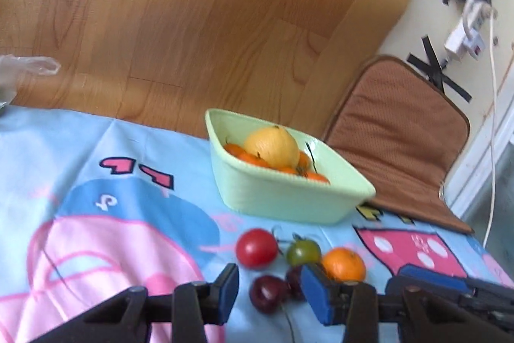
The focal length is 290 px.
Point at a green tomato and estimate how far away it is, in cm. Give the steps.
Position in the image: (302, 250)
Opposite edges: (286, 253), (320, 247)
Size in pixels = sqrt((320 - 286)^2 + (253 - 247)^2) = 35 px
Physical size: about 2.6 cm
Depth = focal length * physical size / size in pixels = 290 * 2.6 / 35 = 21.5 cm
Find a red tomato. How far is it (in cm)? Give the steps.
Position in the image: (256, 245)
Opposite edges: (235, 249), (278, 249)
Size in pixels = 278 - 235 = 43 px
Physical size: about 3.0 cm
Depth = focal length * physical size / size in pixels = 290 * 3.0 / 43 = 20.2 cm
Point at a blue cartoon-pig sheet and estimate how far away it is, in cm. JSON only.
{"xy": [80, 207], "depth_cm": 17.4}
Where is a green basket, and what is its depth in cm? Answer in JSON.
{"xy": [252, 190], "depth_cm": 23.5}
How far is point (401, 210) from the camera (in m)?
0.40
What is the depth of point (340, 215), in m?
0.29
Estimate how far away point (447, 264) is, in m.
0.33
